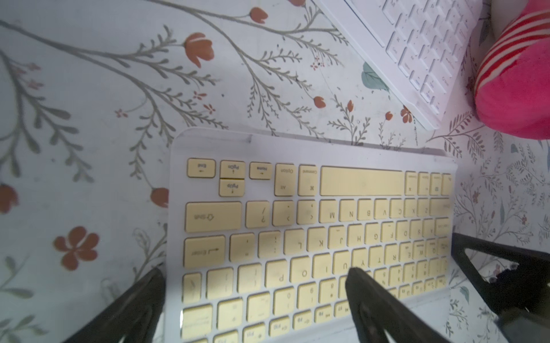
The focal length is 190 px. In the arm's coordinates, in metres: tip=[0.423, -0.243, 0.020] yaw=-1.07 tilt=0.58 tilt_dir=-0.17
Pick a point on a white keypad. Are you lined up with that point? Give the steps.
White keypad: at (417, 45)
Where the gripper would land: (256, 270)
Gap right in the image: about 0.138 m
Gap up in the image: about 0.141 m
Image right, in the arm's axes = (cos(yaw), sin(yaw)) = (cos(-1.07), sin(-1.07)) = (0.480, -0.877)
Image up, in the arm's axes = (-sin(yaw), cos(yaw)) = (0.877, 0.480)
Move = gap right * image right + gap up * image up = 0.138 * (0.480, -0.877) + 0.141 * (0.877, 0.480) = (0.190, -0.053) m
Goal = tip + move = (0.423, -0.243) + (0.190, -0.053) = (0.613, -0.296) m
Distance to move = sqrt(0.190^2 + (-0.053)^2) = 0.197 m
Lined up (within 0.02 m)? 0.197 >= 0.02, so no
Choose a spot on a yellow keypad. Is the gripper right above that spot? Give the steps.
Yellow keypad: at (312, 219)
Where the gripper would land: (256, 270)
Gap right in the image: about 0.038 m
Gap up in the image: about 0.021 m
Image right, in the arm's axes = (cos(yaw), sin(yaw)) = (cos(-1.07), sin(-1.07)) = (0.480, -0.877)
Image up, in the arm's axes = (-sin(yaw), cos(yaw)) = (0.877, 0.480)
Move = gap right * image right + gap up * image up = 0.038 * (0.480, -0.877) + 0.021 * (0.877, 0.480) = (0.037, -0.023) m
Goal = tip + move = (0.423, -0.243) + (0.037, -0.023) = (0.460, -0.266) m
Distance to move = sqrt(0.037^2 + (-0.023)^2) = 0.044 m
Lined up (within 0.02 m)? 0.044 >= 0.02, so no
